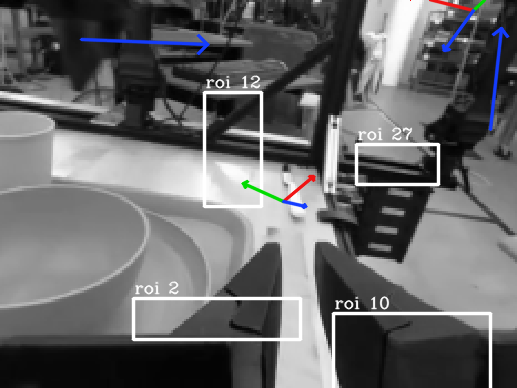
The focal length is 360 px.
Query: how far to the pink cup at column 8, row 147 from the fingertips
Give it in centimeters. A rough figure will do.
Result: I'd put it at 36 centimetres.
